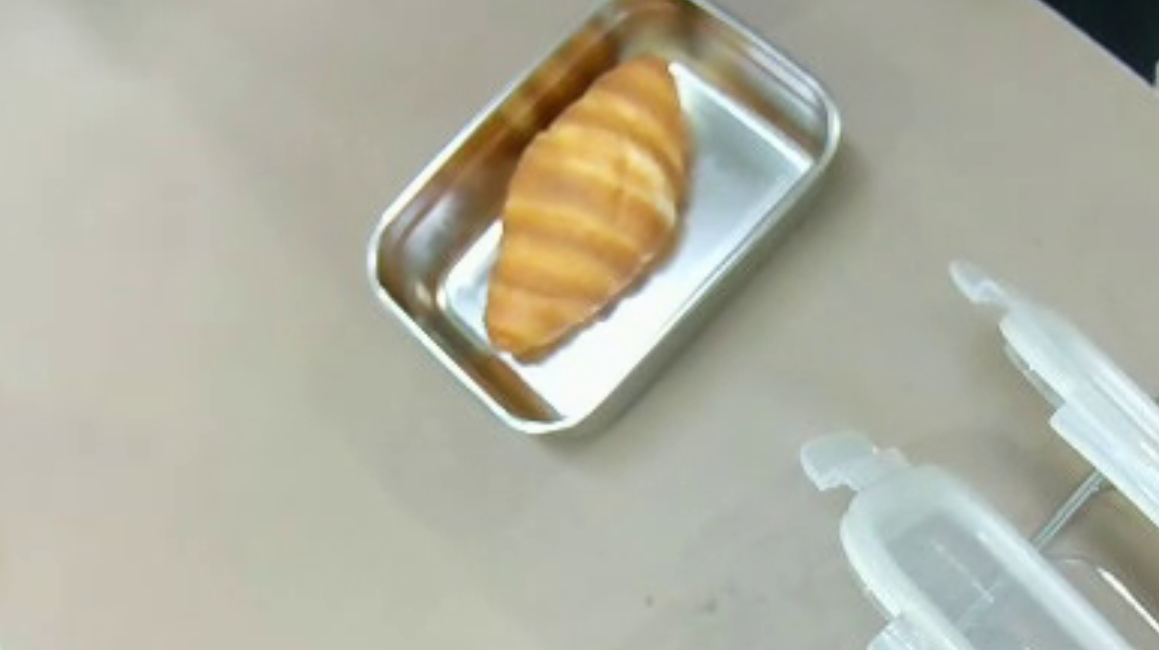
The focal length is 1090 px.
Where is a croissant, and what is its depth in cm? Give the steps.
Position in the image: (597, 194)
Edge pixels: (488, 307), (681, 114)
Size in the image = sqrt((681 - 488)^2 + (307 - 114)^2) = 273 px
True size ≈ 11.8 cm
Depth = focal length * true size / size in the image = 1090 * 11.8 / 273 = 47.1 cm
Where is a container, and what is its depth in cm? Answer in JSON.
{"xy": [763, 118], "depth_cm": 47.1}
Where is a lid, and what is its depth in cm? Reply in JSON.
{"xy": [958, 645], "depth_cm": 27.7}
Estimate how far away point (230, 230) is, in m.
0.52
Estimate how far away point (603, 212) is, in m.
0.44
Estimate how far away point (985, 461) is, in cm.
43.6
